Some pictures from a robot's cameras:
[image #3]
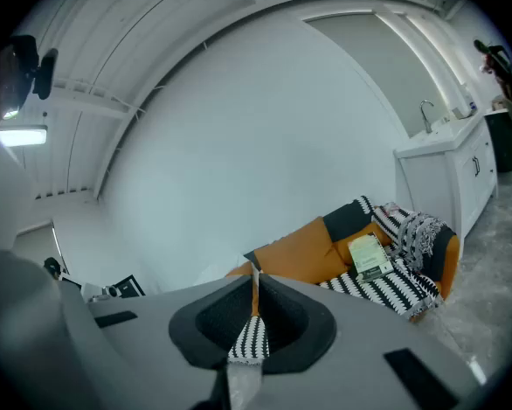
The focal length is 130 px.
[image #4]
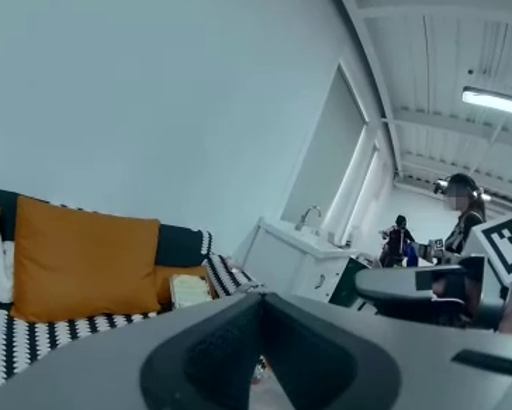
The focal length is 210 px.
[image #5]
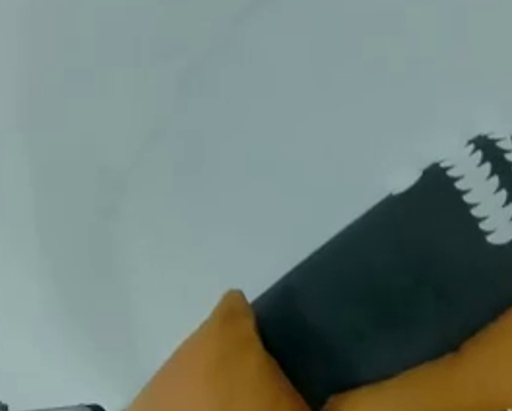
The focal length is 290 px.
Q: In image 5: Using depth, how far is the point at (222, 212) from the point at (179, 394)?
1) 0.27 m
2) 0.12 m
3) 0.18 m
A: 1) 0.27 m
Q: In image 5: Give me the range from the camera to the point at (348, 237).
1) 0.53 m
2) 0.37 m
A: 2) 0.37 m
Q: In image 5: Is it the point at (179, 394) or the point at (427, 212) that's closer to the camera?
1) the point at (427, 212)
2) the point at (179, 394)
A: 1) the point at (427, 212)
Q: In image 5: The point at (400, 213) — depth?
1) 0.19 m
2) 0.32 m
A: 2) 0.32 m
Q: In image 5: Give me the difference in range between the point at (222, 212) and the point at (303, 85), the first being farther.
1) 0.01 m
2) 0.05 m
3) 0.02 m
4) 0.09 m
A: 4) 0.09 m
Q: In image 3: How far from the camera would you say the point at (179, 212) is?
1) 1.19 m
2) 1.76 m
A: 1) 1.19 m
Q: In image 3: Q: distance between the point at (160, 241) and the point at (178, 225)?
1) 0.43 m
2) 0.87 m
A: 1) 0.43 m
